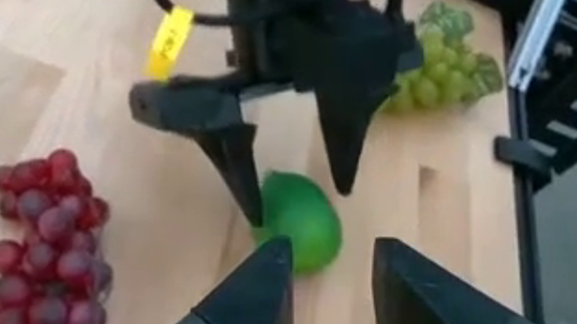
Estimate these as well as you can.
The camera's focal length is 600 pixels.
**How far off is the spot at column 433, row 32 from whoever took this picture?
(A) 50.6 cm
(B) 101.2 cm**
(A)

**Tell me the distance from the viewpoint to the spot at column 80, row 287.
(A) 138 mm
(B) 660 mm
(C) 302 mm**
(C)

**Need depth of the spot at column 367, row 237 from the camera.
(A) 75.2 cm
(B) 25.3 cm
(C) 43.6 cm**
(C)

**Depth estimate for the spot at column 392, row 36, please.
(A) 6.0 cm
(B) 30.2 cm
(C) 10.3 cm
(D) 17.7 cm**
(B)

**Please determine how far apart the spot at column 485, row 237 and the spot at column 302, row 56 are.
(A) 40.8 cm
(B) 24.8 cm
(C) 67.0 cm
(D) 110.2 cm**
(B)

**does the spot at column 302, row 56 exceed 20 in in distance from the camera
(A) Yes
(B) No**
(B)

